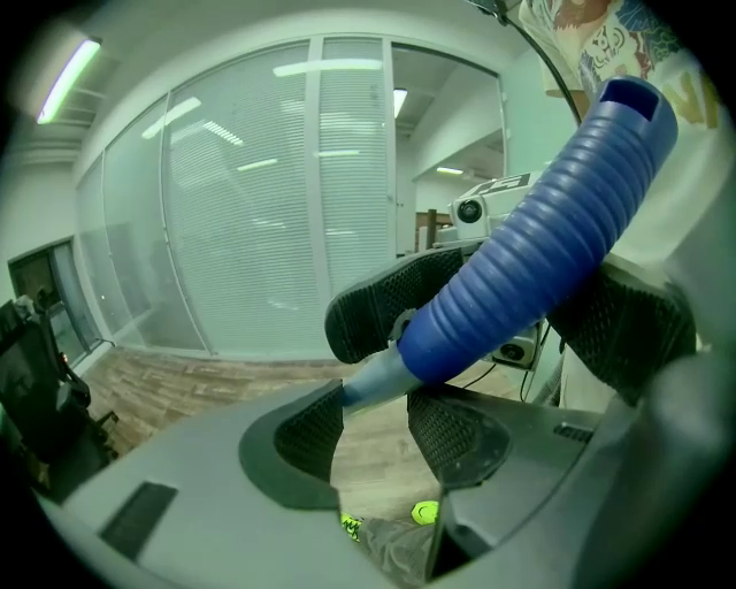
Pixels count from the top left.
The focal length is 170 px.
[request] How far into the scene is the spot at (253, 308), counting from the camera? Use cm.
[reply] It's about 118.5 centimetres away.
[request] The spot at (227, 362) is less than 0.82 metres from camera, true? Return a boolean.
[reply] false
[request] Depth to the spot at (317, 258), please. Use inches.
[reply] 43.4 inches from the camera.
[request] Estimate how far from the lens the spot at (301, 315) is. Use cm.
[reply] Depth: 125.9 centimetres.
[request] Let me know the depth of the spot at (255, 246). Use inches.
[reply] Close to 40.1 inches.
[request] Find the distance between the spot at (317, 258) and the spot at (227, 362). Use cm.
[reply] Roughly 136.3 centimetres in a straight line.
